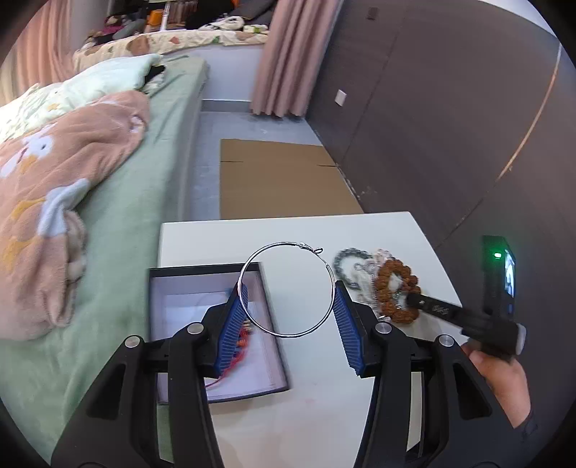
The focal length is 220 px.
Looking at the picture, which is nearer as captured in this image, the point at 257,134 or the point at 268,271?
the point at 268,271

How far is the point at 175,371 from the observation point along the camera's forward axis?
0.050 metres

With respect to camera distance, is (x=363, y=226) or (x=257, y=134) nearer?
(x=363, y=226)

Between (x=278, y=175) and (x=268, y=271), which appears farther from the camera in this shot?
(x=278, y=175)

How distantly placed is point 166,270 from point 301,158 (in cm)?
120.2

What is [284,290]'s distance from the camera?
25.2cm

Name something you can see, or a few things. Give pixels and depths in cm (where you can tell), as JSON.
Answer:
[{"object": "white bench", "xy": [310, 396], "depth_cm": 18.0}, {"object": "bed", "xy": [137, 230], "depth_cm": 25.1}, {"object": "big silver hoop", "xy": [248, 263]}, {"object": "black box", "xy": [205, 270], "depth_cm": 18.8}]

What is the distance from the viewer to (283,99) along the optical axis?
1.380 meters

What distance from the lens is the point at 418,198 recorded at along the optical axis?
0.754 metres

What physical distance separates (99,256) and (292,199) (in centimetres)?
87.7

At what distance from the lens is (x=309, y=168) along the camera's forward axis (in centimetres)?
122.0

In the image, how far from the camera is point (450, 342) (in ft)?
0.193

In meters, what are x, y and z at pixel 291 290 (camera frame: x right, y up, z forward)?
(0.004, -0.070, 0.254)

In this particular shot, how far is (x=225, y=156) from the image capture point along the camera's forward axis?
1123 mm

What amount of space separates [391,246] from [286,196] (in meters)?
0.741

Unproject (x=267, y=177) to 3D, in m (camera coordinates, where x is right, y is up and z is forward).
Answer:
(-0.104, 0.270, 1.088)

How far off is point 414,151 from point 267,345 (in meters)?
0.877

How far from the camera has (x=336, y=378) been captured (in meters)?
0.198
